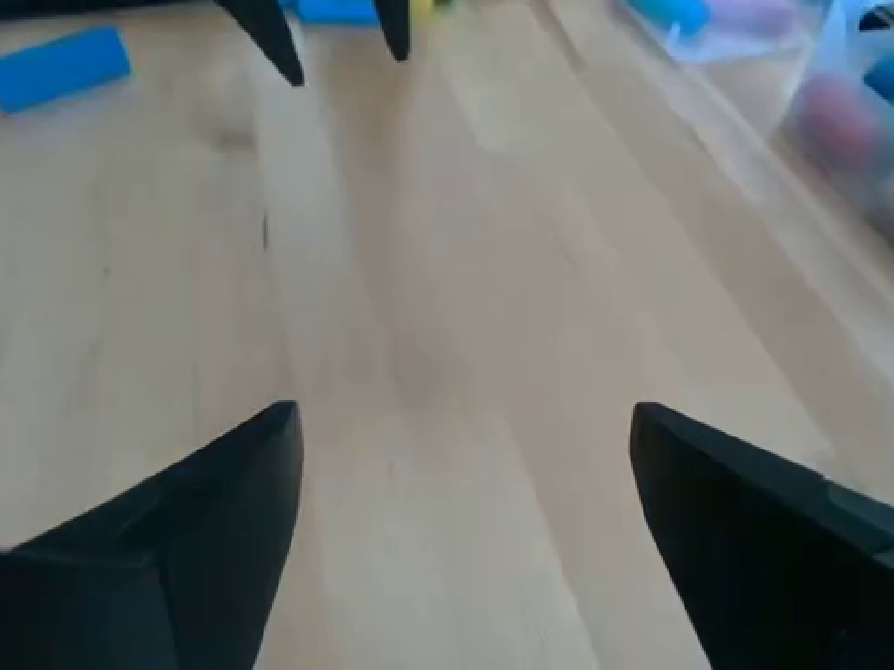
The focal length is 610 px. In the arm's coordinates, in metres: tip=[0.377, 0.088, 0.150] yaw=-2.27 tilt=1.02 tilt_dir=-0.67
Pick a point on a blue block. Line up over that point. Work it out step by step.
Blue block: pixel (71, 64)
Going straight down, the gripper lands at: (456, 625)
Error right in the picture: about -0.253 m
Error up in the picture: about 0.352 m
Picture right, in the arm's axes = (cos(yaw), sin(yaw)) = (cos(-2.27), sin(-2.27)) = (-0.644, -0.765)
Picture up, in the arm's axes = (-sin(yaw), cos(yaw)) = (0.765, -0.644)
Move = error right * picture right + error up * picture up = -0.253 * (-0.644, -0.765) + 0.352 * (0.765, -0.644) = (0.432, -0.033) m
Goal = tip + move = (0.377, 0.088) + (0.432, -0.033) = (0.809, 0.055) m
Distance to move = sqrt(0.432^2 + (-0.033)^2) = 0.433 m
Lined up before the move (within 0.02 m)? 0.433 >= 0.02, so no
